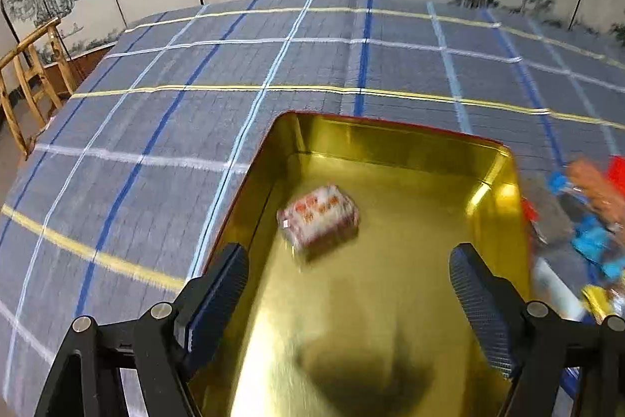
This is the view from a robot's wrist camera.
Q: Quick check: how far is the small snack at (325, 214) from the plaid cloth at (116, 207)?
A: About 7.8 in
Q: Quick check: width of the small snack at (325, 214)?
A: About 1.4 in
Q: Give an estimate of the overall length of the small snack at (325, 214).
A: About 2.0 in
